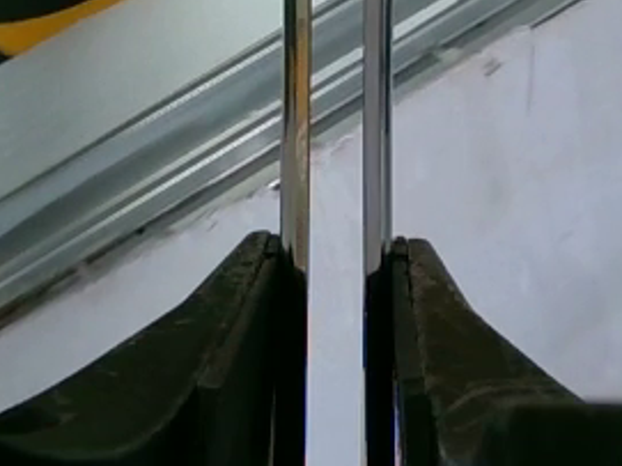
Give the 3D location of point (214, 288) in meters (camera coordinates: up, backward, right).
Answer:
(-0.007, -0.117, -0.012)

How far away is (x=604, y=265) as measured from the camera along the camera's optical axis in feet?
1.649

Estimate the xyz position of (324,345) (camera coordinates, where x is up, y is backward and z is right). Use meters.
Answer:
(-0.050, -0.410, 0.007)

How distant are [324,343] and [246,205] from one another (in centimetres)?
9.6

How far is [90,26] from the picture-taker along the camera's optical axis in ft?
0.890

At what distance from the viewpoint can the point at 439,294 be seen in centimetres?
11.3

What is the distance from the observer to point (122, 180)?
313 mm

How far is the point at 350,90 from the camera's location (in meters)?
0.341

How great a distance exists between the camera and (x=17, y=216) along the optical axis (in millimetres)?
302

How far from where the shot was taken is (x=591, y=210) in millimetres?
462

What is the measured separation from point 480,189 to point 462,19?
0.292 feet

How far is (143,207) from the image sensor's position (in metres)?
0.325

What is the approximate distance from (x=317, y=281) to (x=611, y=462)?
1.153 ft

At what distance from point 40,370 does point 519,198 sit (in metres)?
0.223

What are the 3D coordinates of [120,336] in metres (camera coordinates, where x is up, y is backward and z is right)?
(-0.038, -0.349, -0.071)

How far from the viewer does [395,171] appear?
0.367 m
